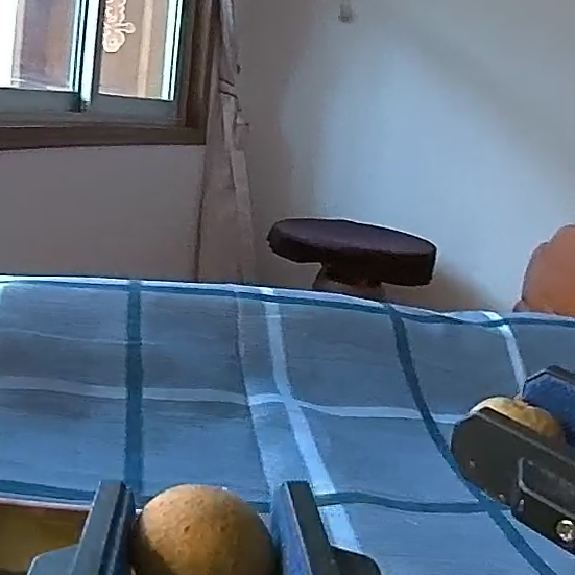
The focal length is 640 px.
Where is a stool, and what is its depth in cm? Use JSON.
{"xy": [360, 258], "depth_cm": 211.9}
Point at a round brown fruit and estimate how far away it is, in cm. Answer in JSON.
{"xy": [204, 554], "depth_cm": 10.0}
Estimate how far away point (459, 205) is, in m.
2.392
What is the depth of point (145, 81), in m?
2.245
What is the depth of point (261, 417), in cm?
40.3
